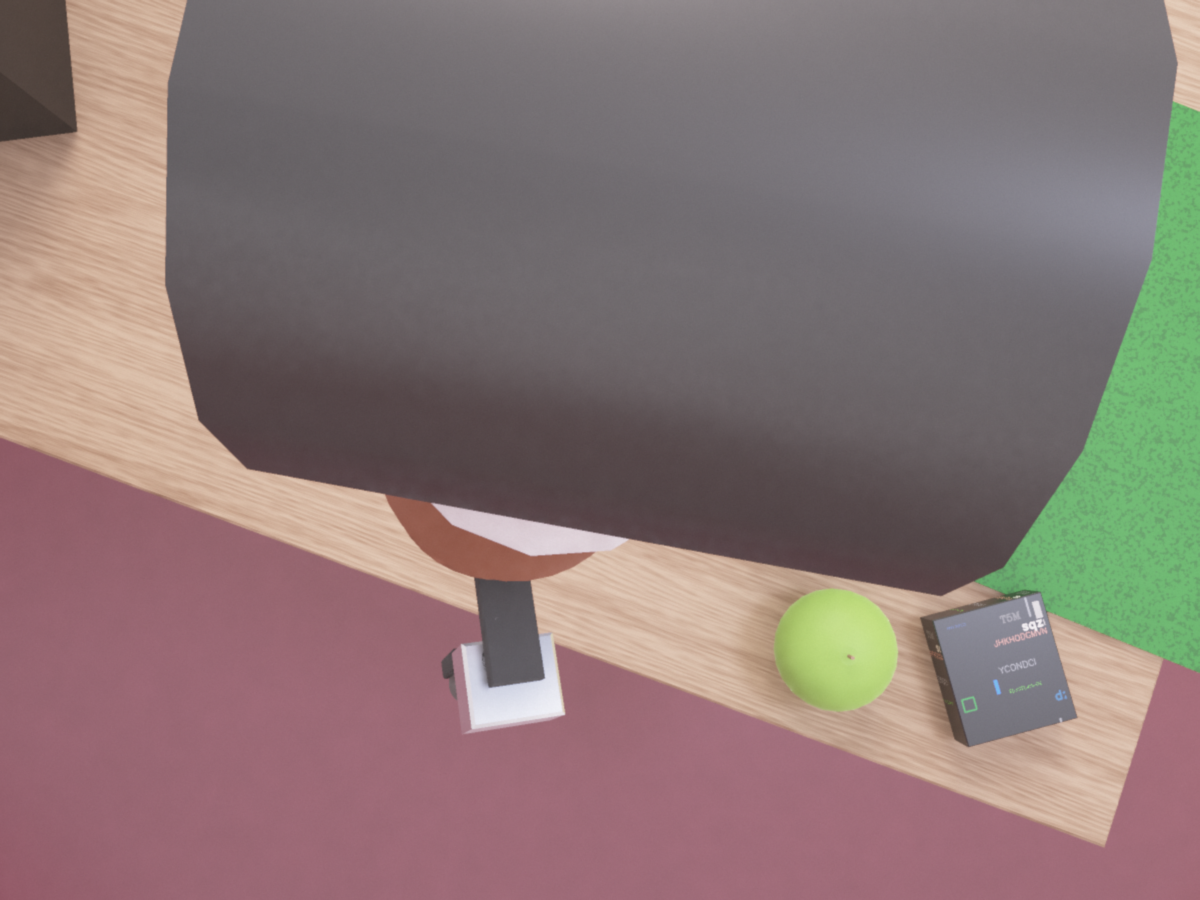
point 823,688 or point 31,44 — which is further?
point 31,44

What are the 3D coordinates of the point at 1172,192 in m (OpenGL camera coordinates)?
(0.421, 0.189, -0.734)

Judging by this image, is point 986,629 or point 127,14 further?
point 127,14

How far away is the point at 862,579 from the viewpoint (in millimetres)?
159

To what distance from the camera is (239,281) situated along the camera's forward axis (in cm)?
12.1

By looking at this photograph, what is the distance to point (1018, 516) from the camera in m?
0.13

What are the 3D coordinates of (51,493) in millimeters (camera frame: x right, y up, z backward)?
(-903, -72, -1642)

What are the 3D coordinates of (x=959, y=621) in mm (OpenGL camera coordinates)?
(245, -117, -680)

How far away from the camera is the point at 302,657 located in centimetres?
162.1

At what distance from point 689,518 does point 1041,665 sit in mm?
623

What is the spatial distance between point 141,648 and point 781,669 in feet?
4.28

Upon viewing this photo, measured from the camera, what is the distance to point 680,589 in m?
0.71

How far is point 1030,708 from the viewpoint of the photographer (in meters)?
0.68

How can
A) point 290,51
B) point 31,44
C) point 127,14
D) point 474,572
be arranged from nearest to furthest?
point 290,51, point 474,572, point 31,44, point 127,14

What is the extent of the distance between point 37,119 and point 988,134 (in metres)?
0.77

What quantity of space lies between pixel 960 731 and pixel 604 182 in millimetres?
657

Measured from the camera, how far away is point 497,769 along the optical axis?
160.7 centimetres

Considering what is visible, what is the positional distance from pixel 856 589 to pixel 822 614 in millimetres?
77

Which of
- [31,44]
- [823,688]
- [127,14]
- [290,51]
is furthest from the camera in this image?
[127,14]

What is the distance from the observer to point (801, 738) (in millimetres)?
1612

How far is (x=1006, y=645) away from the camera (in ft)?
2.23

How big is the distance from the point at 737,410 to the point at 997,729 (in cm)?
63.5
